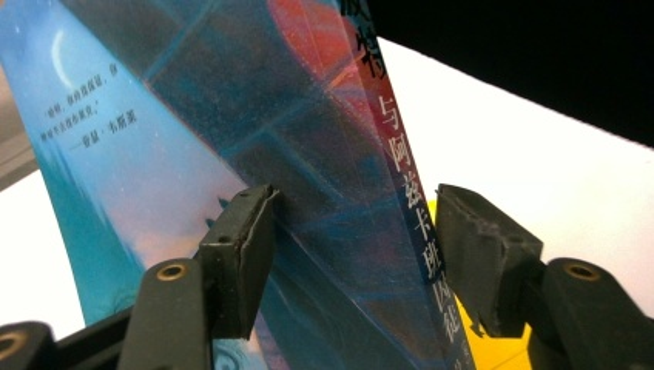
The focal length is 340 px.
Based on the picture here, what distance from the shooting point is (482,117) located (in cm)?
30.8

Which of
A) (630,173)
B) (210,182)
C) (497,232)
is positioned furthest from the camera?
(630,173)

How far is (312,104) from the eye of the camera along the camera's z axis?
0.11 m

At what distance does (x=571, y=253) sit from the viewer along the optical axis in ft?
0.74

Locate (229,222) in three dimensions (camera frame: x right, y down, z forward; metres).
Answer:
(-0.023, 0.009, 0.077)

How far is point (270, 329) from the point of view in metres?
0.14

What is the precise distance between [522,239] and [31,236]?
0.34 m

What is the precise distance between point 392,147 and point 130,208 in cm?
12.2

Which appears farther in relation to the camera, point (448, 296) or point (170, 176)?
point (170, 176)

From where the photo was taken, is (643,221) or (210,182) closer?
(210,182)

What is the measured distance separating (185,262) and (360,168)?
57 mm

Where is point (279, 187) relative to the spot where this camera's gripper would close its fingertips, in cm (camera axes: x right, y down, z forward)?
(-2.6, -0.7, 0.2)

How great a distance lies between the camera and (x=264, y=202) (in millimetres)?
90

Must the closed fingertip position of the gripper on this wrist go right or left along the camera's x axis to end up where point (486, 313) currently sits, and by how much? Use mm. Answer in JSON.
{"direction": "right", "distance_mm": 26}

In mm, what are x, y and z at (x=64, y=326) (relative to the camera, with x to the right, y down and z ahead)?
(-172, 92, 218)

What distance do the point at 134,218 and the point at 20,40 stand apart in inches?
3.94

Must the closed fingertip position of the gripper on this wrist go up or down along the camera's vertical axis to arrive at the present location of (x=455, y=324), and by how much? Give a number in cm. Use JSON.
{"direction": "down", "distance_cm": 3.9}

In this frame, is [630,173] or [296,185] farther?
[630,173]

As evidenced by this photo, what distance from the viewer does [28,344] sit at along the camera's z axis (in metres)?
0.05

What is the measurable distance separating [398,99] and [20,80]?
280 mm

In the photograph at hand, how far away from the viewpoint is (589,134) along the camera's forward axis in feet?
0.94

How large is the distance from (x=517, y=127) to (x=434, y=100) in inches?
3.07

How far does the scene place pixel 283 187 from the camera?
115 millimetres

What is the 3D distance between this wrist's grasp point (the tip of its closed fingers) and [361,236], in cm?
1.1

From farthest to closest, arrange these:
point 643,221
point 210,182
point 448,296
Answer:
point 643,221 → point 210,182 → point 448,296

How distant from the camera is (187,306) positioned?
0.183 feet

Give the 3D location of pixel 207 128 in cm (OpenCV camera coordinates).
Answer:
(-4.5, -2.1, 12.6)
